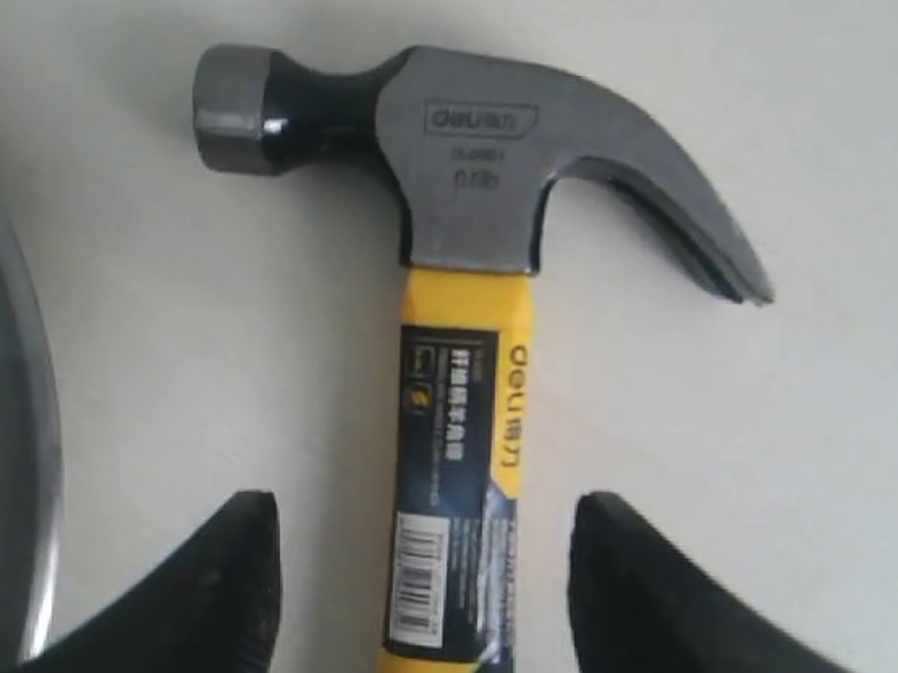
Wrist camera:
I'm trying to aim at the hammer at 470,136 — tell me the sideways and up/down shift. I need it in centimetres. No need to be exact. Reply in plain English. 1cm right and 6cm up, then it's aligned.
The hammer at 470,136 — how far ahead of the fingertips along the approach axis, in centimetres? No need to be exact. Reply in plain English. Estimated 4cm.
